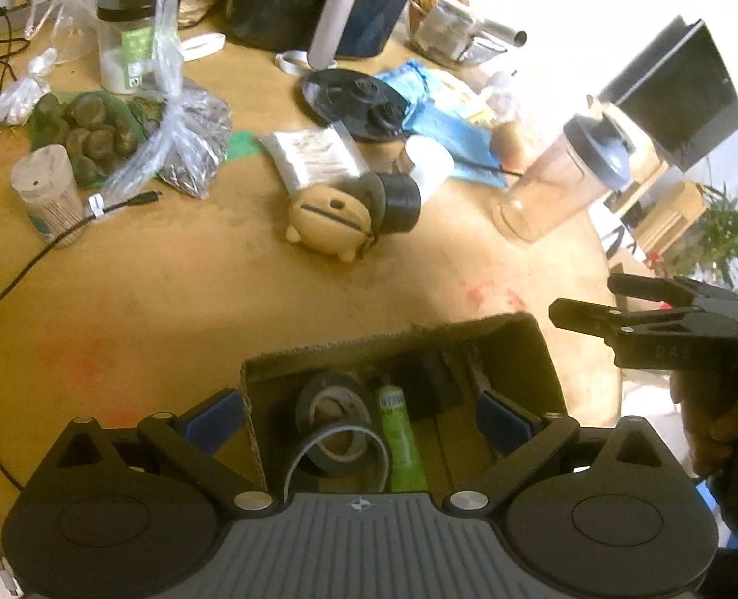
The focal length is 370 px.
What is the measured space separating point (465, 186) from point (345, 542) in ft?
1.220

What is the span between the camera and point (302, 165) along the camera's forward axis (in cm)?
30.6

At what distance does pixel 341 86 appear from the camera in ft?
1.221

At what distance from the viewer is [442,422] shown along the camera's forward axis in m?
0.254

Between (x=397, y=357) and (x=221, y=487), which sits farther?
(x=397, y=357)

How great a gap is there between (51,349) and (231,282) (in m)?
0.154

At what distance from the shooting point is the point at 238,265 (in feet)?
0.848

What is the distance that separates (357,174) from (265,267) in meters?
0.123

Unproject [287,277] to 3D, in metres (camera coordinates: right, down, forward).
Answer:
(-0.060, -0.016, 0.266)

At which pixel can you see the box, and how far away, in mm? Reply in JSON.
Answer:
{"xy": [539, 369], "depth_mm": 239}

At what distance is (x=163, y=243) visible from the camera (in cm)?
24.7

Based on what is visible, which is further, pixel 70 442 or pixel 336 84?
pixel 336 84

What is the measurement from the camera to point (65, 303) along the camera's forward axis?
0.673 feet

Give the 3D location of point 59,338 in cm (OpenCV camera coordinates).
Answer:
(-22.7, 2.6, 19.5)

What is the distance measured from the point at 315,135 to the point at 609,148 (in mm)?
275

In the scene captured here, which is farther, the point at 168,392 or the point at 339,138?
the point at 339,138

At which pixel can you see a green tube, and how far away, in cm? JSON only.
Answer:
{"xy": [402, 442], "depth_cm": 22.5}

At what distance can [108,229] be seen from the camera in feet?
0.777

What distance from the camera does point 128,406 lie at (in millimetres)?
196

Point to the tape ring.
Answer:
[335, 448]
